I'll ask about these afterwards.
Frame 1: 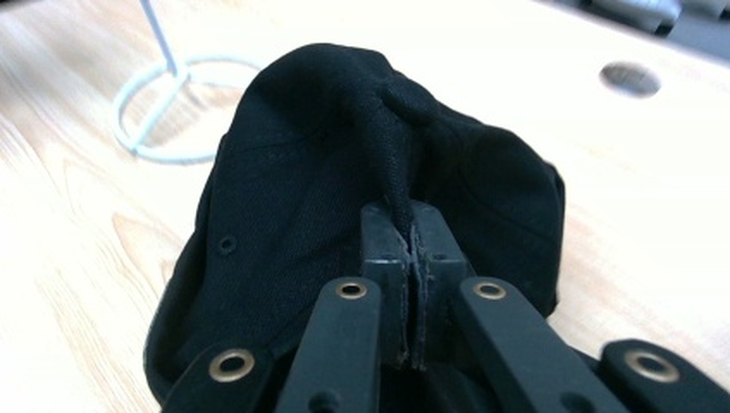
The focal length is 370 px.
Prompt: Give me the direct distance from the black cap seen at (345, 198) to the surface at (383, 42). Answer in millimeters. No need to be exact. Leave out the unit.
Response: 284

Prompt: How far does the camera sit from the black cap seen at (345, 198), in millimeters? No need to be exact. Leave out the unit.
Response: 132

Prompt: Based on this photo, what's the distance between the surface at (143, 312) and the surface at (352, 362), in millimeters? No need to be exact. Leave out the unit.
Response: 190

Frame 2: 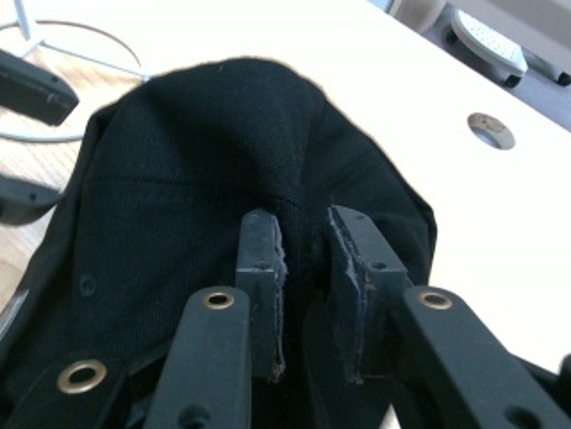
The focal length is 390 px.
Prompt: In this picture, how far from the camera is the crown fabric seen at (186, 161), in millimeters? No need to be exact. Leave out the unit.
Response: 116

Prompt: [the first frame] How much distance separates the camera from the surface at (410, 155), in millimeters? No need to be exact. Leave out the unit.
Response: 119

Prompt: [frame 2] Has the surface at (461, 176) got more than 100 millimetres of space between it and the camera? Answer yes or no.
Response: yes

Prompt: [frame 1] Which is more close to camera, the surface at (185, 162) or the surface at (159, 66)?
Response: surface at (185, 162)

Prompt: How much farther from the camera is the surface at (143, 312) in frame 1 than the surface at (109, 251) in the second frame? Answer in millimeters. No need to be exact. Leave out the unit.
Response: 94

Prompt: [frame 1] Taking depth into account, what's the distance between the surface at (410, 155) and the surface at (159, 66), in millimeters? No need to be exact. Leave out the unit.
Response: 317

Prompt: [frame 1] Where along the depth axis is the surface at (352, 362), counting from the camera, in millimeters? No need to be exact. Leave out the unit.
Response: 55

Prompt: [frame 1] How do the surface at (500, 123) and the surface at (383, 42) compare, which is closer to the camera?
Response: surface at (500, 123)

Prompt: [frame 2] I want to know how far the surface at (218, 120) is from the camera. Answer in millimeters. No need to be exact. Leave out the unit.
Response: 114

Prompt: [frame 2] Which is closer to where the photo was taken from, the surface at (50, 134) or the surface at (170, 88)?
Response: surface at (170, 88)

